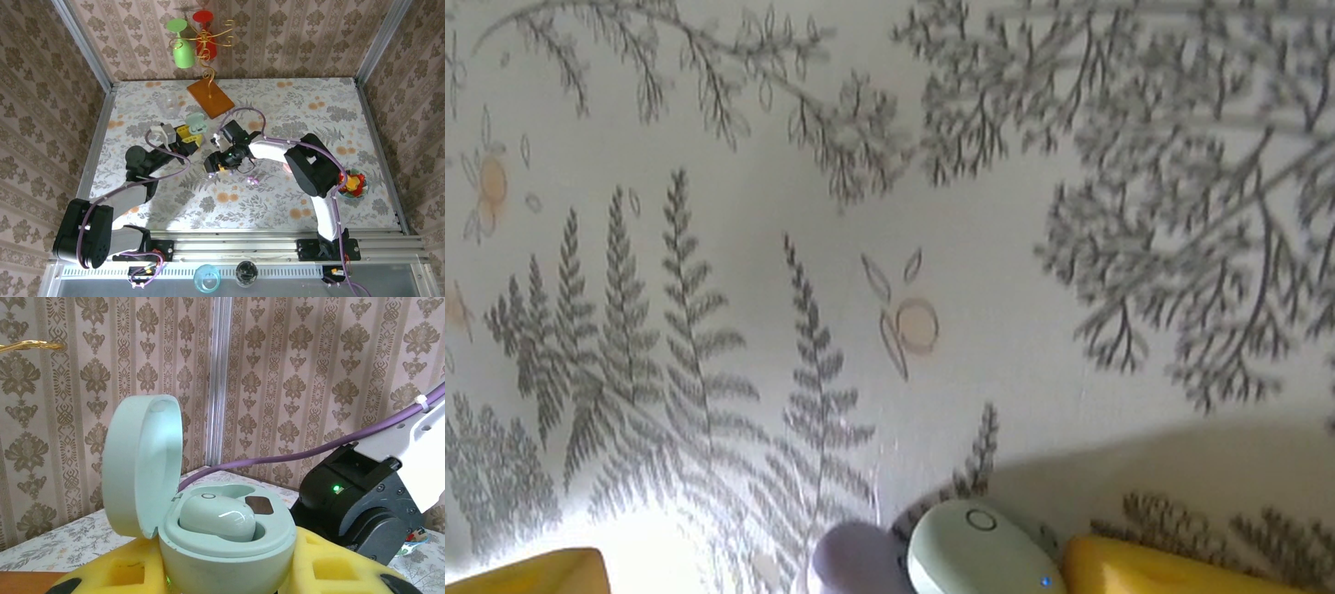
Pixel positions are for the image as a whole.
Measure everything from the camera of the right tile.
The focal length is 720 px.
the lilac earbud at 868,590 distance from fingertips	1.1 centimetres
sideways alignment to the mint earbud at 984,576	1.8 centimetres to the right
